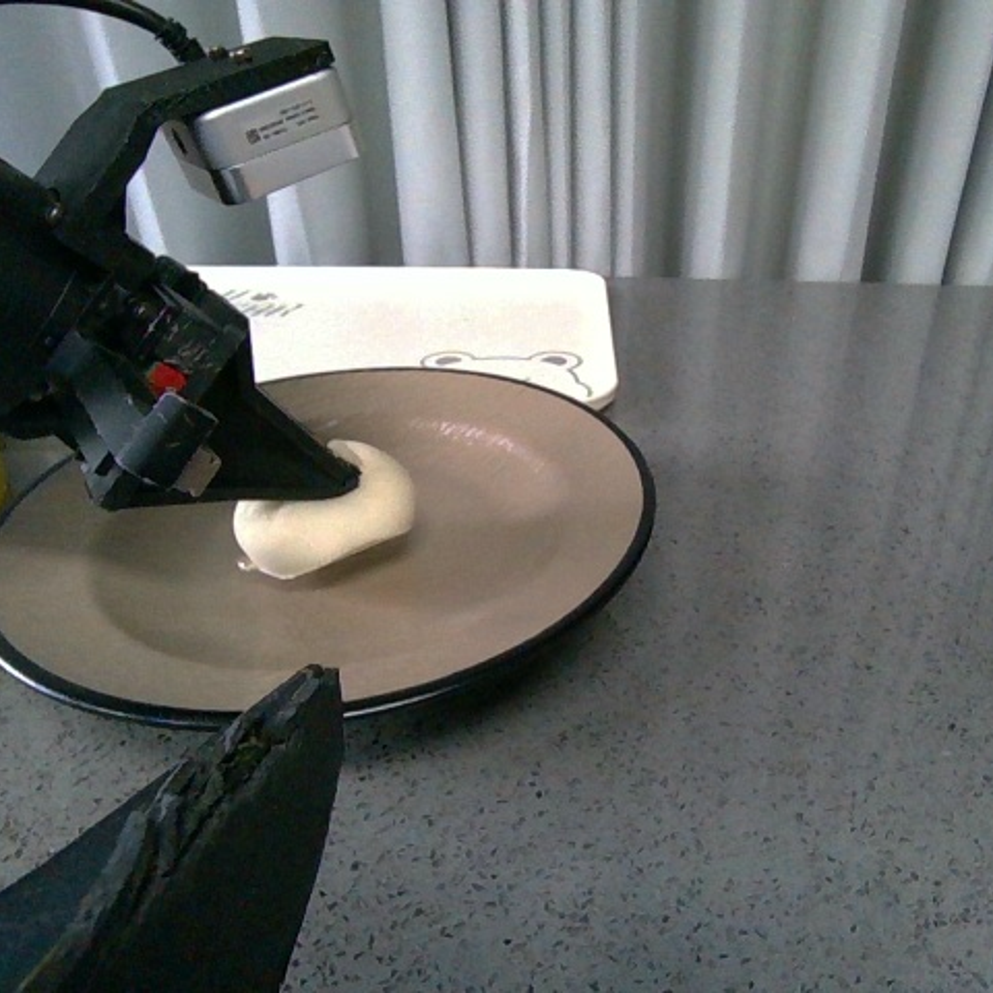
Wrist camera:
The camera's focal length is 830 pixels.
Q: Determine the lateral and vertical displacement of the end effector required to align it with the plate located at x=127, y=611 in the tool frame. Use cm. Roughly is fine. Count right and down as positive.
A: (-16, 9)
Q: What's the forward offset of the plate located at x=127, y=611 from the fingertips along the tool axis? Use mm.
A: 131
